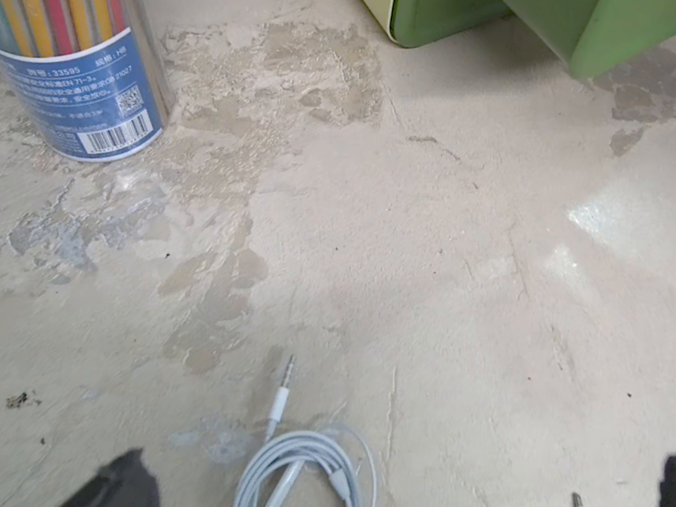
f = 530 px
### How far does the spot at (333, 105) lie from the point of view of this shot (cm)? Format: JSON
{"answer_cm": 31.2}

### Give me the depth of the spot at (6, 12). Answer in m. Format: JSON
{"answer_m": 0.210}

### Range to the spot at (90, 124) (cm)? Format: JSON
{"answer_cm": 26.1}

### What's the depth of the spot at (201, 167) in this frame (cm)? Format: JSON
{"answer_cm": 28.9}

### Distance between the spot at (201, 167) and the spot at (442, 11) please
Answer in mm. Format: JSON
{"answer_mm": 169}

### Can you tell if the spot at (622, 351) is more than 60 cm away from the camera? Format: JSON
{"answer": false}

